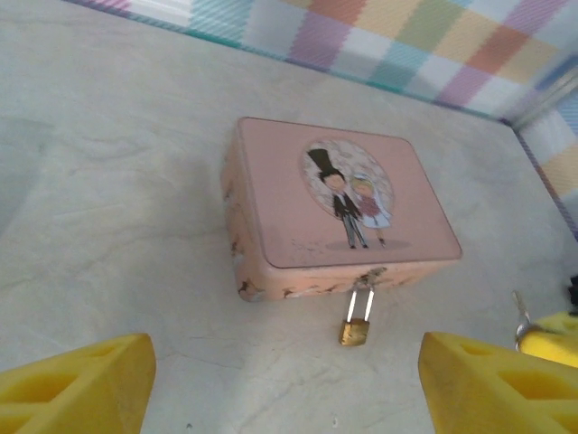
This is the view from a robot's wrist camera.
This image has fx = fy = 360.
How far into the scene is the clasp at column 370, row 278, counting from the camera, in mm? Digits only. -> 363
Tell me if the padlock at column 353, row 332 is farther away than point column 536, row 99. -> No
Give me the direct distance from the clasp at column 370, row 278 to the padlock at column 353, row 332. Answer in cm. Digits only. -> 6.0
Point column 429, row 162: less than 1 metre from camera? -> Yes
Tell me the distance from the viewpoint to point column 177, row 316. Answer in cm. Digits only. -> 33.1
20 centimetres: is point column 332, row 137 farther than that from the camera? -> Yes
